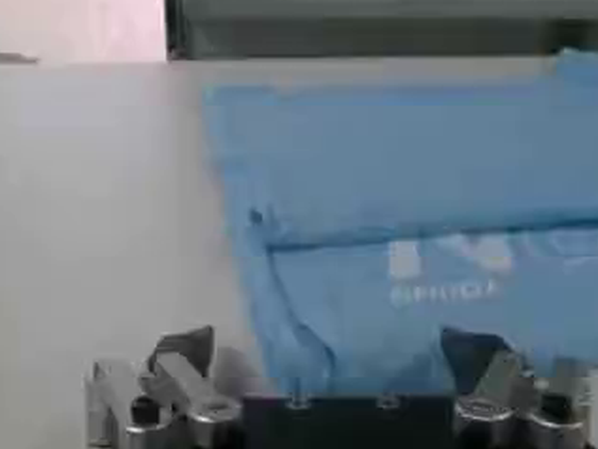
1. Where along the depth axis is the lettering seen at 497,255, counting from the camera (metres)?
Estimated at 0.298 m.
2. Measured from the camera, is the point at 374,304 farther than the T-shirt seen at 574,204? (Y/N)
N
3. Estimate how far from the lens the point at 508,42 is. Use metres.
1.471 m from the camera.
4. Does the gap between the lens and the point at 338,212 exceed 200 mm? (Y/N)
Y
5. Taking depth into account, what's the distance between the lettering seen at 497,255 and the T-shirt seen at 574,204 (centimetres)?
I get 7.0 cm.
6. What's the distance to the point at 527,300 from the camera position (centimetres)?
Close to 26.9 cm.
